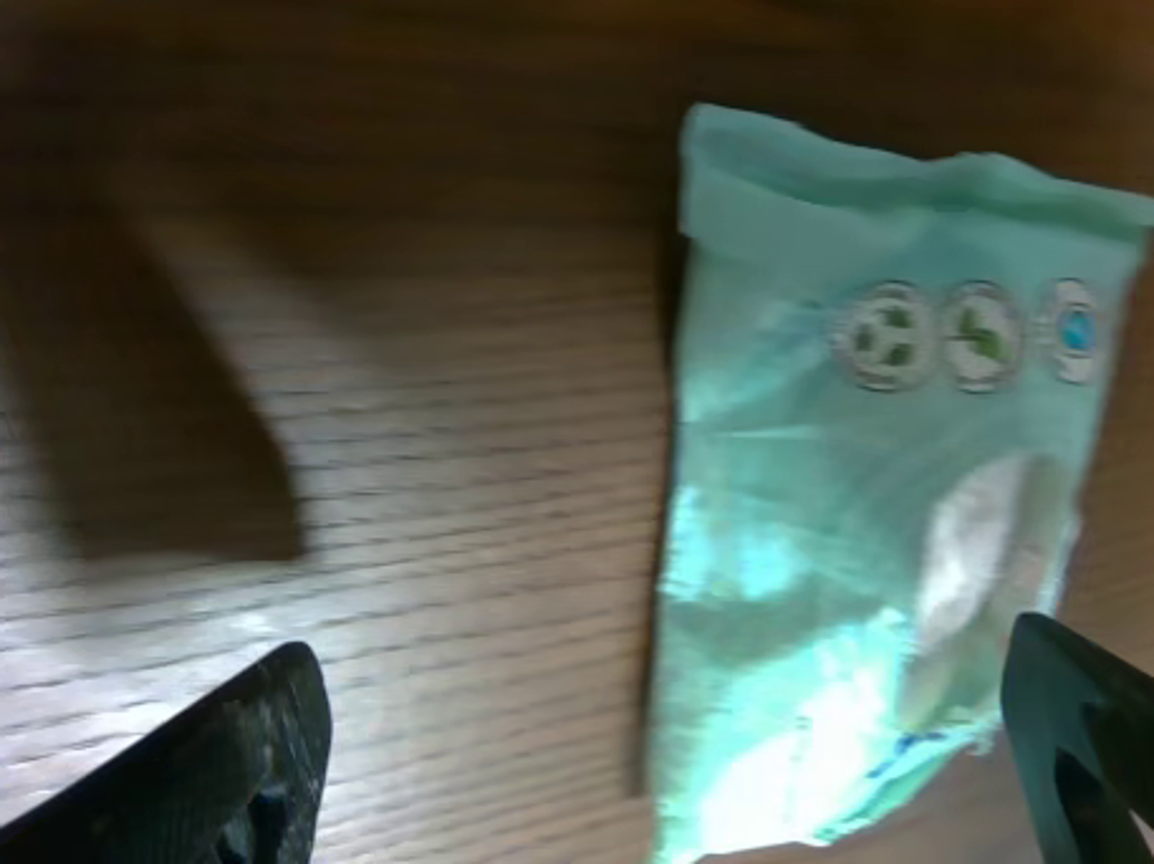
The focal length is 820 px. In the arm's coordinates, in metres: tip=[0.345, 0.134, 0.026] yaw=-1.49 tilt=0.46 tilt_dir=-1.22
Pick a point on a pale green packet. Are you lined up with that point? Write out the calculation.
Pale green packet: pixel (907, 284)
Going straight down, the gripper lands at: (545, 570)
Gap right in the image ≈ 0.056 m
Gap up in the image ≈ 0.042 m
Image right, in the arm's axes = (cos(yaw), sin(yaw)) = (cos(-1.49), sin(-1.49)) = (0.081, -0.997)
Image up, in the arm's axes = (-sin(yaw), cos(yaw)) = (0.997, 0.081)
Move = gap right × image right + gap up × image up = 0.056 × (0.081, -0.997) + 0.042 × (0.997, 0.081) = (0.046, -0.052) m
Goal = tip + move = (0.345, 0.134) + (0.046, -0.052) = (0.391, 0.082) m
Distance to move = √(0.046² + (-0.052)²) = 0.069 m
Lined up (within 0.02 m)? 0.069 ≥ 0.02, so no
